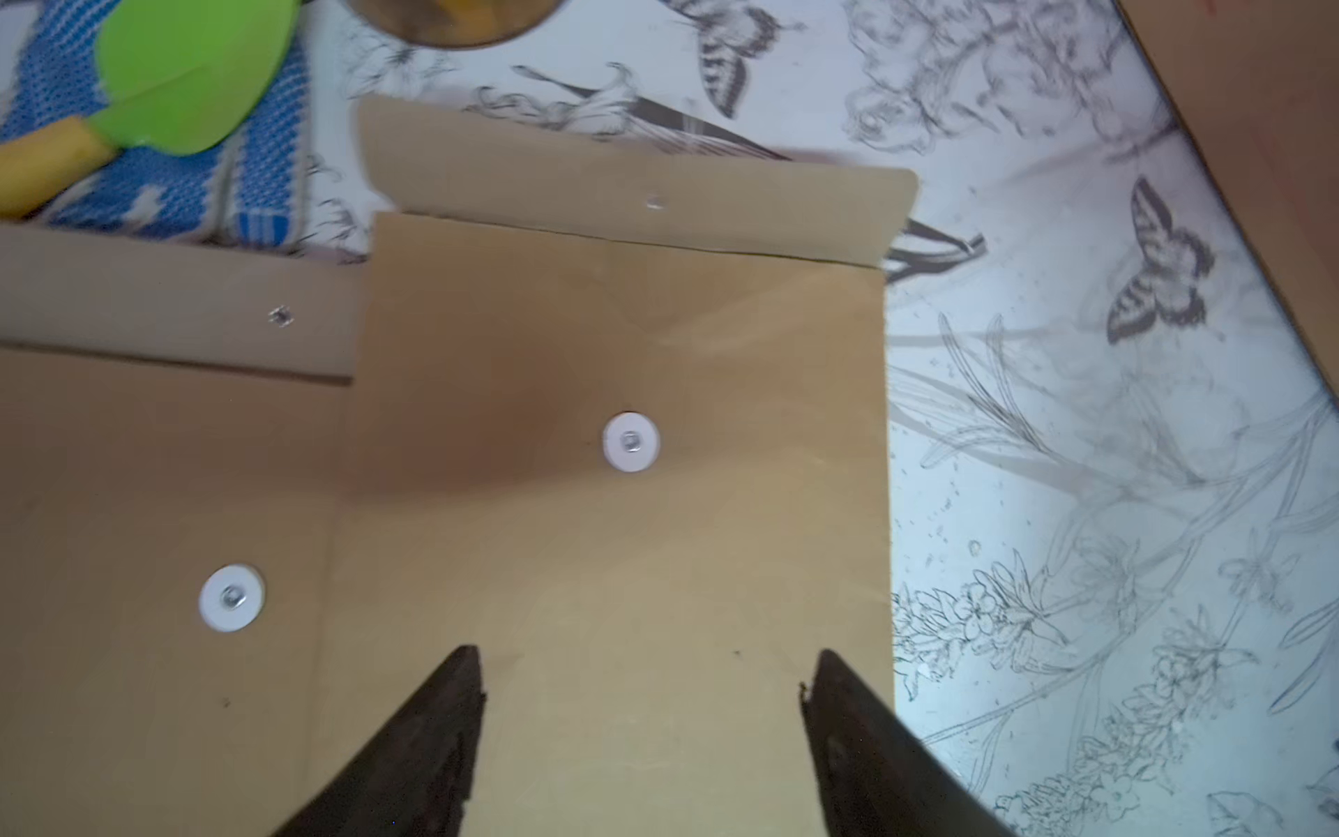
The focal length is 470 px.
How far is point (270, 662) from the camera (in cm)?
18.8
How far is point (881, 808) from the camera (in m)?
0.07
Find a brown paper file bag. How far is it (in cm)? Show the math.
Location: (648, 597)
Opposite edges: (341, 514), (888, 574)
Size in the image = sqrt((888 - 341)^2 + (574 - 514)^2) = 550 px
True size ≈ 23.8 cm
Depth = focal length * true size / size in the image = 470 * 23.8 / 550 = 20.3 cm
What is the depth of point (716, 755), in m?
0.20
